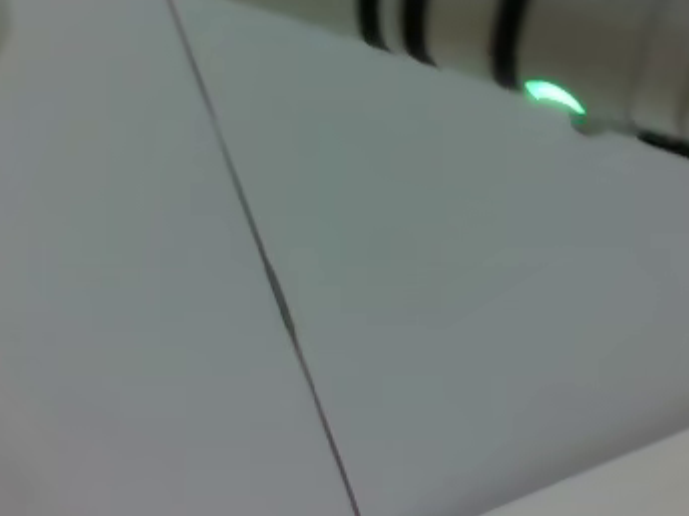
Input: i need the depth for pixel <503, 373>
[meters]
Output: 0.871
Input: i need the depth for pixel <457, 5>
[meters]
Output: 0.322
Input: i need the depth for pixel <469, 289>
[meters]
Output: 0.868
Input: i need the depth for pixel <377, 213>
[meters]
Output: 0.856
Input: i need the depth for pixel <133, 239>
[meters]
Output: 0.824
